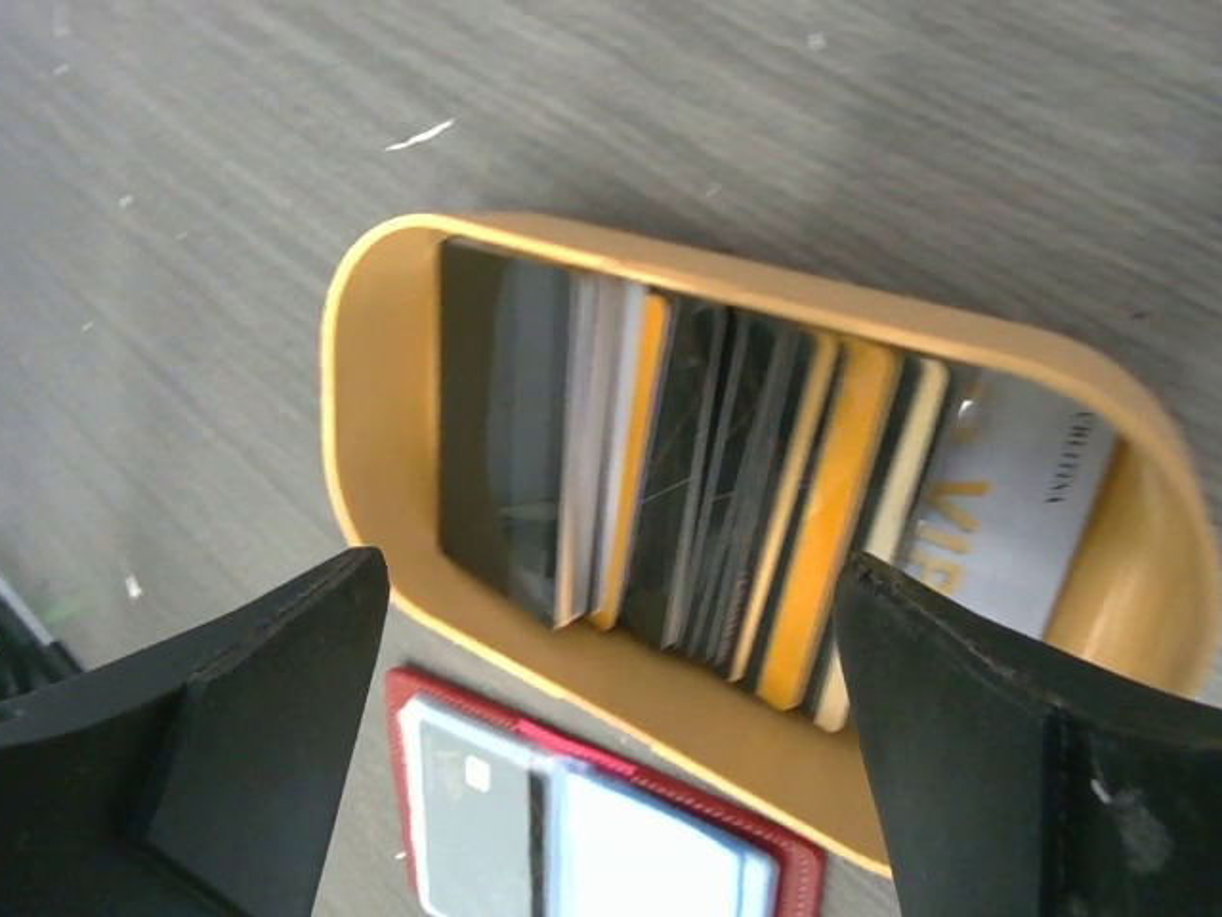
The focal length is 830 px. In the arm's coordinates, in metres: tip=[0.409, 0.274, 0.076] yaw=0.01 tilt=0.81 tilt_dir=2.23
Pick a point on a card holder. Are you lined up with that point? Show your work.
Card holder: at (1138, 610)
Spot straight below the gripper: (699, 514)
Offset right in the image ≈ 0.083 m
Offset up in the image ≈ -0.007 m
Image right, in the arm's axes = (cos(yaw), sin(yaw)) = (cos(0.01), sin(0.01)) = (1.000, 0.010)
Image up, in the arm's axes = (-sin(yaw), cos(yaw)) = (-0.010, 1.000)
Move = offset right × image right + offset up × image up = 0.083 × (1.000, 0.010) + (-0.007) × (-0.010, 1.000) = (0.083, -0.006) m
Goal = tip + move = (0.409, 0.274) + (0.083, -0.006) = (0.492, 0.268) m
Length of the move = √(0.083² + (-0.006)²) = 0.083 m
Lined up (within 0.02 m)? 0.083 ≥ 0.02, so no
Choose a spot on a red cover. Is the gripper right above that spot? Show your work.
Red cover: at (800, 860)
Spot straight below the gripper: (699, 514)
Offset right in the image ≈ 0.019 m
Offset up in the image ≈ -0.099 m
Image right, in the arm's axes = (cos(yaw), sin(yaw)) = (cos(0.01), sin(0.01)) = (1.000, 0.010)
Image up, in the arm's axes = (-sin(yaw), cos(yaw)) = (-0.010, 1.000)
Move = offset right × image right + offset up × image up = 0.019 × (1.000, 0.010) + (-0.099) × (-0.010, 1.000) = (0.020, -0.099) m
Goal = tip + move = (0.409, 0.274) + (0.020, -0.099) = (0.429, 0.175) m
Length of the move = √(0.020² + (-0.099)²) = 0.101 m
Lined up (within 0.02 m)? 0.101 ≥ 0.02, so no
